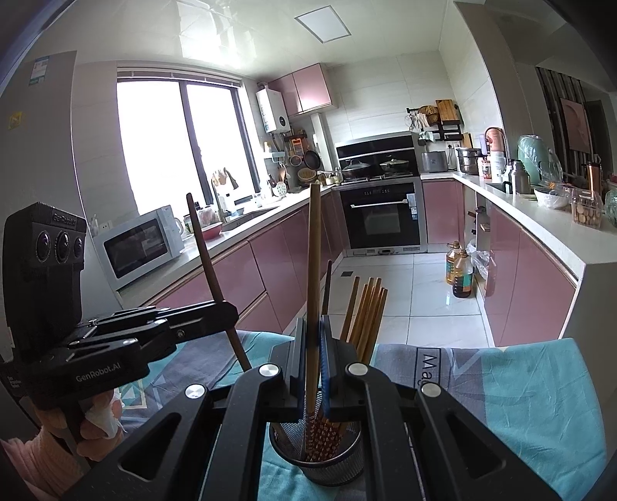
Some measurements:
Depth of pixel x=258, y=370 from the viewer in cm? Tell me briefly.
Relative to the camera, pixel x=258, y=370 sits at a depth of 7.6 cm.
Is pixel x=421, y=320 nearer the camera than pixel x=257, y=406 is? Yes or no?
no
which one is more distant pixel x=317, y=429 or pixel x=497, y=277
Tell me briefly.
Checking pixel x=317, y=429 against pixel x=497, y=277, the farther from the camera turns out to be pixel x=497, y=277.
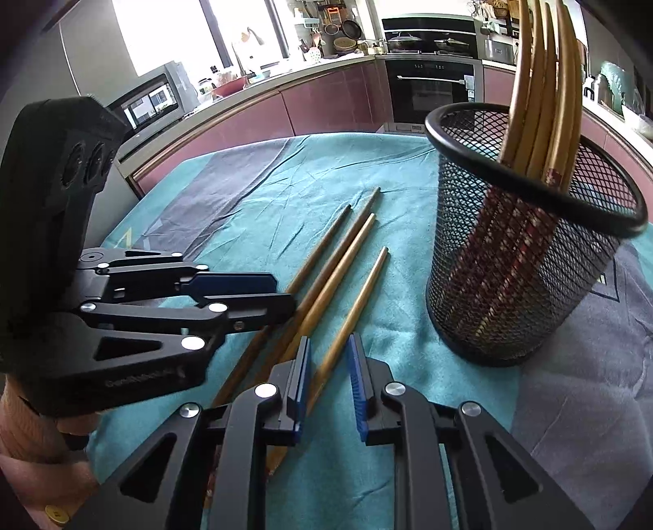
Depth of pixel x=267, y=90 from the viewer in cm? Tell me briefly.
Relative to the camera, pixel x=267, y=90 sits at a depth of 73.9 cm.
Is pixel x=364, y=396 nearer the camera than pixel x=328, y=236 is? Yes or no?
yes
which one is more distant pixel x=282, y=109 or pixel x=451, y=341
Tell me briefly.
Checking pixel x=282, y=109 against pixel x=451, y=341, the farther from the camera turns out to be pixel x=282, y=109.
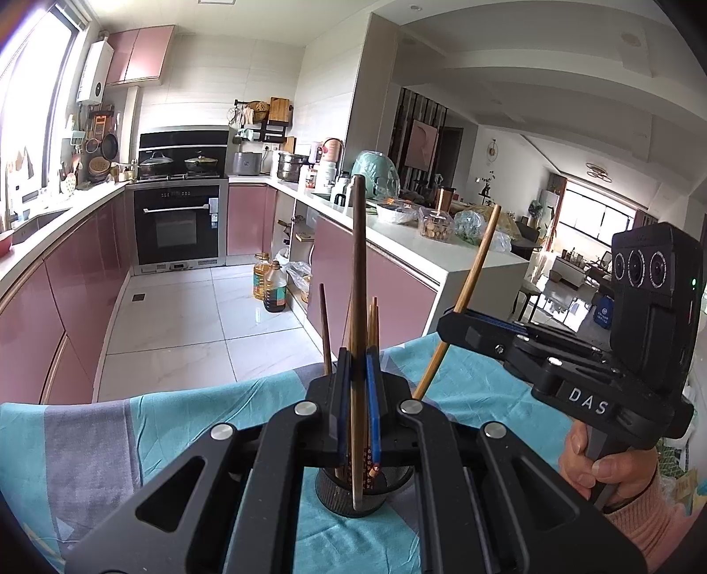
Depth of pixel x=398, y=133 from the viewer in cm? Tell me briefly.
Relative to the camera, pixel x=398, y=133 sits at a depth of 296.4 cm.
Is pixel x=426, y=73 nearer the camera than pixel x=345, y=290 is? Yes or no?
no
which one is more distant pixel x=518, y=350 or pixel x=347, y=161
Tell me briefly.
Checking pixel x=518, y=350 against pixel x=347, y=161, the farther from the camera turns out to be pixel x=347, y=161.
